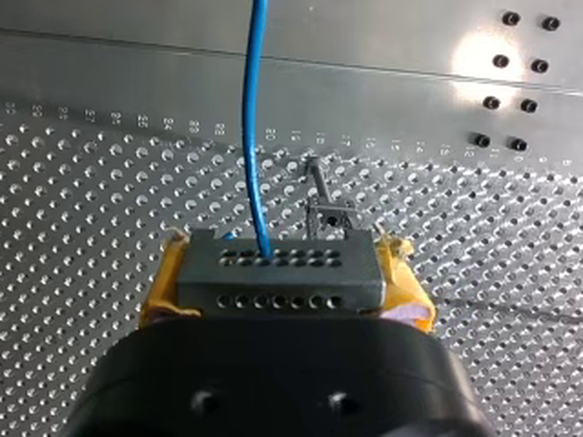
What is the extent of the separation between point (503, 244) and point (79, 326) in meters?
0.410

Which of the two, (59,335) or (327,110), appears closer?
(327,110)

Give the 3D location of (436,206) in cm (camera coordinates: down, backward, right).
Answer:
(-1.0, -48.5, 12.7)

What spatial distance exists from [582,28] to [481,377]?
34.5cm

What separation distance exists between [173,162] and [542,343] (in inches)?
15.73

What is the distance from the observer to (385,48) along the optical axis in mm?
434

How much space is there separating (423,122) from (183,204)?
0.704 feet

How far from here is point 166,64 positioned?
43.2cm

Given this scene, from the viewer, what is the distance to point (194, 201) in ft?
1.576

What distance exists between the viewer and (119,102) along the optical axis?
0.441m

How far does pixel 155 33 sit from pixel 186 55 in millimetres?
27

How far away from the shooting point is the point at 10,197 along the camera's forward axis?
1.537 feet

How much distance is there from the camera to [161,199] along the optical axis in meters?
0.475

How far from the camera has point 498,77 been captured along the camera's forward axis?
45.1 cm

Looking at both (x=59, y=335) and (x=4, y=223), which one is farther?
(x=59, y=335)

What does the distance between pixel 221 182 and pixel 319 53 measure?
0.134 meters

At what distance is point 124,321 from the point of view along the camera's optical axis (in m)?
0.523

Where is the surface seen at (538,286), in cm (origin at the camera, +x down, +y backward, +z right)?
(6.5, -52.4, 23.4)

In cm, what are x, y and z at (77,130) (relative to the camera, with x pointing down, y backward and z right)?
(-7.2, -44.7, -17.4)

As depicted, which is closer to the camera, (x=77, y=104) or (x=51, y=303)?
(x=77, y=104)

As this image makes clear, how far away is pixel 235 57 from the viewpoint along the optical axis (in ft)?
1.423
